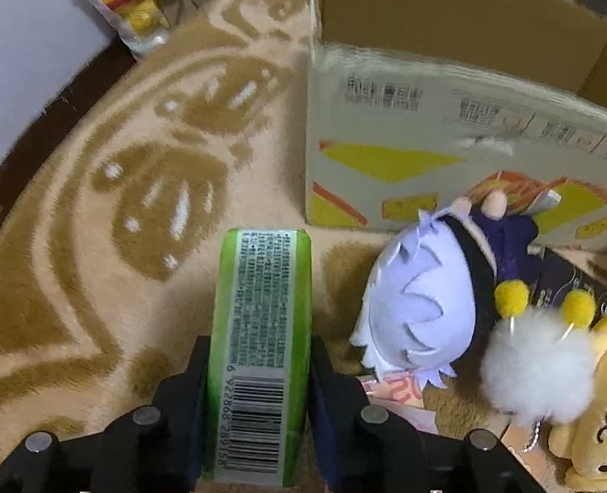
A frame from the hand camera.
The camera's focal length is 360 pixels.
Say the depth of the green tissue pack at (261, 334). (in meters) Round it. 0.10 meters
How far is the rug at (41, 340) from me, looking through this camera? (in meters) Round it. 0.17 meters
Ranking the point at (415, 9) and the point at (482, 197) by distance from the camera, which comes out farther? The point at (415, 9)
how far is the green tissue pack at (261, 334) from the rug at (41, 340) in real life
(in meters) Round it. 0.16 meters
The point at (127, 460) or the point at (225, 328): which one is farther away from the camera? The point at (225, 328)
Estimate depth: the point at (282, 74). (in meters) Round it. 0.27 meters
